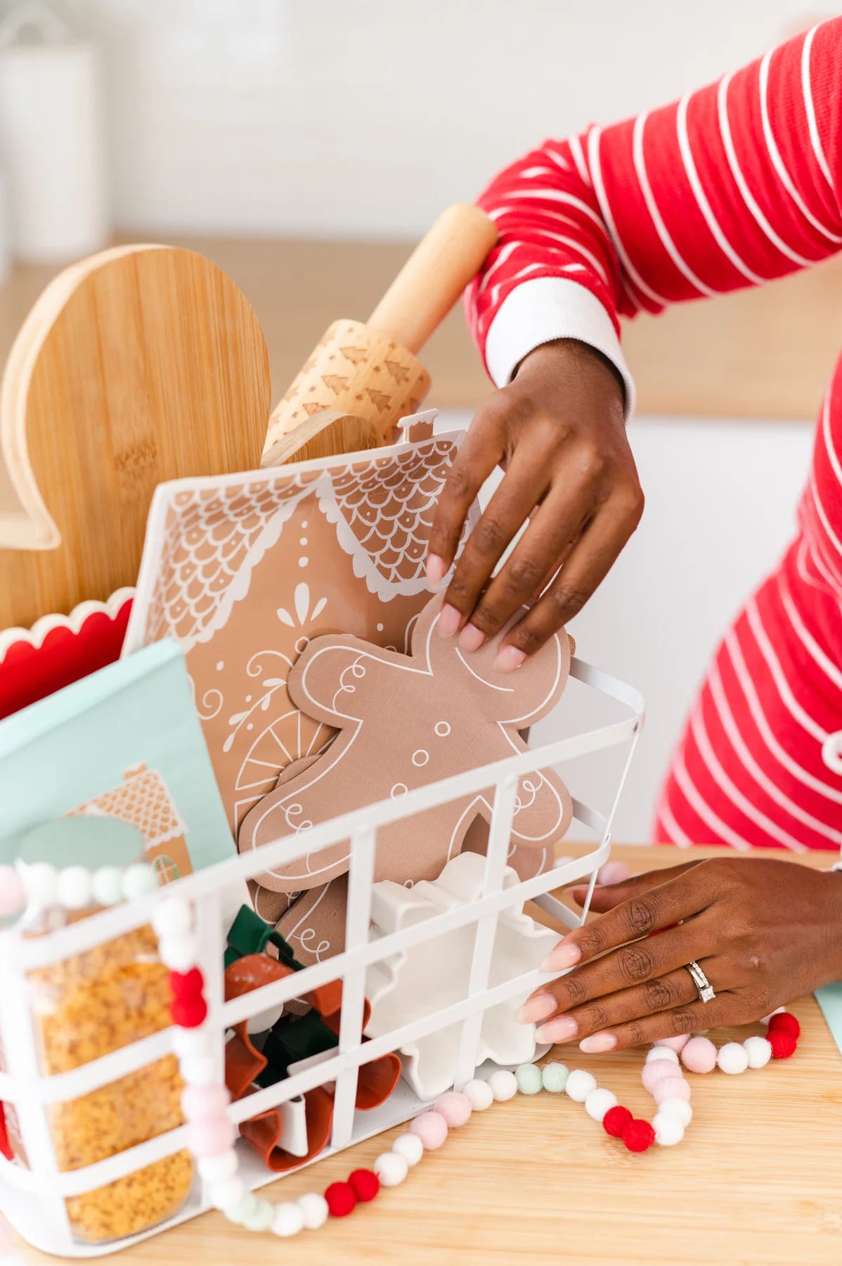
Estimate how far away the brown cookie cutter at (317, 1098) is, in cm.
136.4
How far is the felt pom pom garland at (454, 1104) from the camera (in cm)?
137.6
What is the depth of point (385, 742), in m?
1.434
